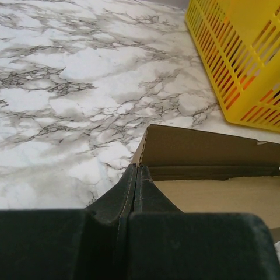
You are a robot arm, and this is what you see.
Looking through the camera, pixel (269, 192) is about 21.6 cm away.
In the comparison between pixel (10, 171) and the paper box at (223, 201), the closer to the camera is the paper box at (223, 201).
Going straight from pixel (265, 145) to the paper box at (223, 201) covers 6.1 cm.
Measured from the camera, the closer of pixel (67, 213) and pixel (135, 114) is pixel (67, 213).
